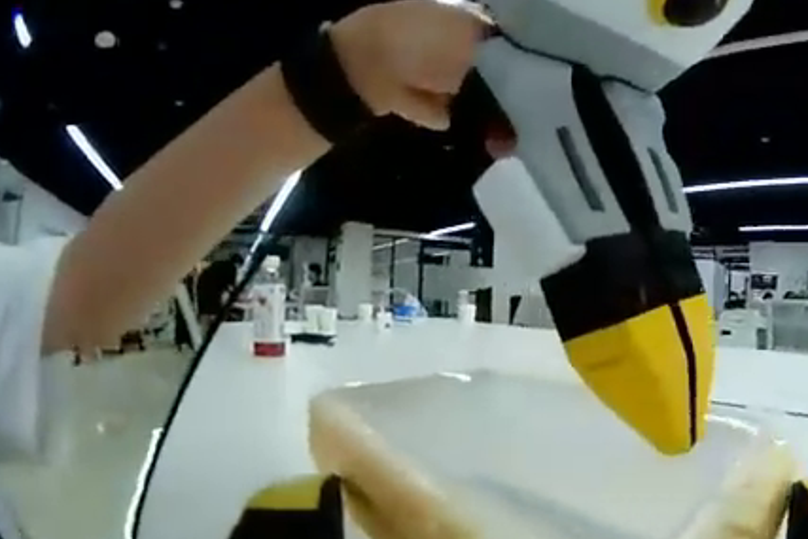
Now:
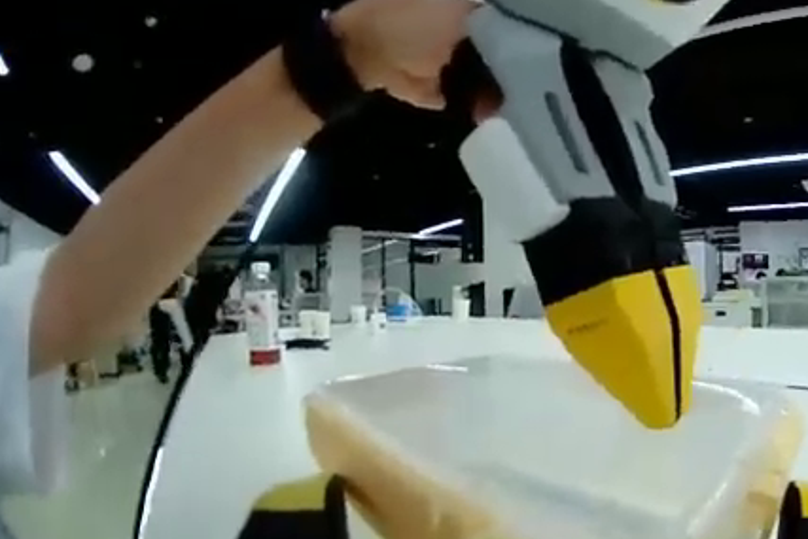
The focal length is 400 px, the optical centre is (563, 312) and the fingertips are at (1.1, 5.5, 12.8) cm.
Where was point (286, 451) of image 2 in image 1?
[285, 447]
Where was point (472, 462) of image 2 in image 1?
[467, 472]
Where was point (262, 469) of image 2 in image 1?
[259, 464]
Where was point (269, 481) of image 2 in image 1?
[266, 478]
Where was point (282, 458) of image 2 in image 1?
[280, 454]
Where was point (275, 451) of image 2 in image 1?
[273, 446]
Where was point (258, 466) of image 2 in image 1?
[256, 460]
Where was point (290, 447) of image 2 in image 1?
[289, 443]
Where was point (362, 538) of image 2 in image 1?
out of view
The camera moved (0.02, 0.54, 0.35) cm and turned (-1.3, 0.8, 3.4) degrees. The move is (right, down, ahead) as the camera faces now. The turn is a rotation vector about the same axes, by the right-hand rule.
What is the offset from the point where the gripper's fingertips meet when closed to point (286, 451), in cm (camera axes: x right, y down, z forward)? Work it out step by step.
Same point in image 1: (285, 447)
Lens distortion: too large to triangulate
Estimated depth ≈ 24.2 cm
Right of the camera ≈ -21.6 cm
Down from the camera ≈ 10.8 cm
From the fingertips = (right, down, depth) - fingertips = (-21.6, 10.8, 24.2) - (1.1, 5.5, 12.8) = (-22.7, 5.3, 11.4) cm
If I closed now, would that point be between the fingertips? no
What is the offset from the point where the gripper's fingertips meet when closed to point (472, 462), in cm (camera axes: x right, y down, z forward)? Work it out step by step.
Same point in image 1: (467, 472)
Lens distortion: too large to triangulate
Estimated depth ≈ 11.2 cm
Right of the camera ≈ -2.7 cm
Down from the camera ≈ 4.5 cm
From the fingertips = (right, down, depth) - fingertips = (-2.7, 4.5, 11.2) - (1.1, 5.5, 12.8) = (-3.8, -1.0, -1.6) cm
If I closed now, would that point be between the fingertips? maybe
